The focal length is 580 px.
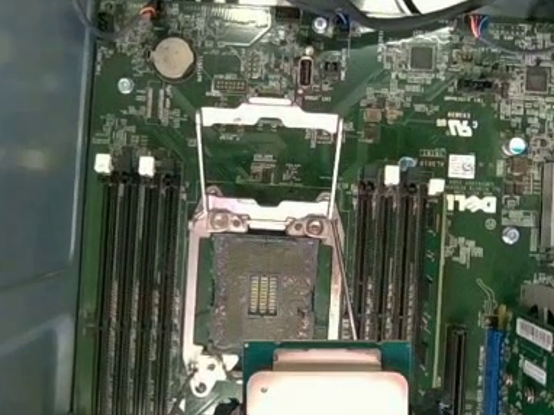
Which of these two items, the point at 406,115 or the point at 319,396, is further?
the point at 406,115

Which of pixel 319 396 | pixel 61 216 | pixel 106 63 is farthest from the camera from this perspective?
pixel 106 63

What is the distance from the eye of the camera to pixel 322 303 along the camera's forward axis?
0.930 feet

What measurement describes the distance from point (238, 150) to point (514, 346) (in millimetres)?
158

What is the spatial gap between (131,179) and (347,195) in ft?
0.345

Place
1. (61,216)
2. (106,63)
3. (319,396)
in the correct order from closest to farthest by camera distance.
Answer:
1. (319,396)
2. (61,216)
3. (106,63)

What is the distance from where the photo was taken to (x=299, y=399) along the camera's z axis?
150 mm

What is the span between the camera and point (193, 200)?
0.285 meters

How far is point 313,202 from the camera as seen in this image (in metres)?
0.279

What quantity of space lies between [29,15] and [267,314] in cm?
16.7

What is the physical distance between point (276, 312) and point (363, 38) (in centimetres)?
14.2

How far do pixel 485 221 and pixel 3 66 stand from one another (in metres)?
0.222

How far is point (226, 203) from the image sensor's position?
27.3 cm

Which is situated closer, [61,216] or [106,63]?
[61,216]

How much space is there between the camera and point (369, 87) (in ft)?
0.930

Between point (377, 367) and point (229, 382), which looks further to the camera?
point (229, 382)

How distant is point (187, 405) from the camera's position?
0.941ft

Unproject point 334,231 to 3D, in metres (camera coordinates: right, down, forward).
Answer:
(0.028, 0.011, 0.277)

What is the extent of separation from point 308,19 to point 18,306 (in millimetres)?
186

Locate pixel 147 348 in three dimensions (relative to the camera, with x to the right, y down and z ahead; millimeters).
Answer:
(-63, 69, 285)

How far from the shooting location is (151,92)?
28.6cm

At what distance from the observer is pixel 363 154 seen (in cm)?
28.5

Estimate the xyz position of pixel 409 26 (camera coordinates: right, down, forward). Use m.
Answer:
(0.065, -0.088, 0.276)
